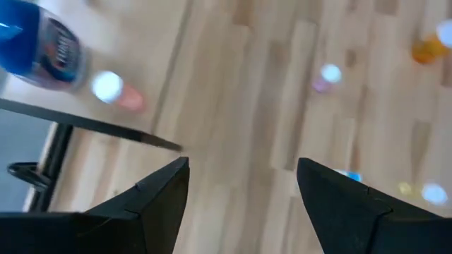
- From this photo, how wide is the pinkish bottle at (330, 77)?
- ~2.8 cm
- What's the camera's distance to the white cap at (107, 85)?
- ~20.7 cm
